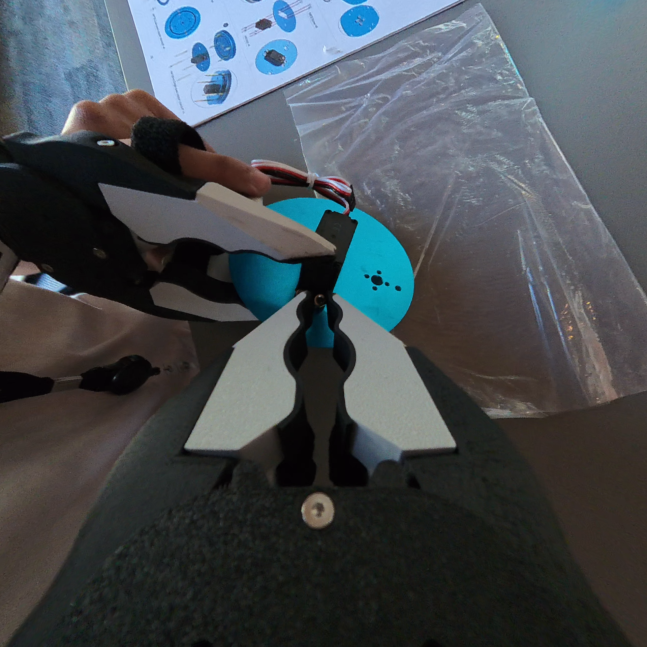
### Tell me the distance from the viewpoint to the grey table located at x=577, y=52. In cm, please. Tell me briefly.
20.5 cm, roughly.

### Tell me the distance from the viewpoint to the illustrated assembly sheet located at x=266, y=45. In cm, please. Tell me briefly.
25.5 cm, roughly.

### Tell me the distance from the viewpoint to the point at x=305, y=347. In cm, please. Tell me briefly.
11.6 cm, roughly.

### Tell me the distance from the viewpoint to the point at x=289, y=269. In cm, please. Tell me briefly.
16.6 cm, roughly.

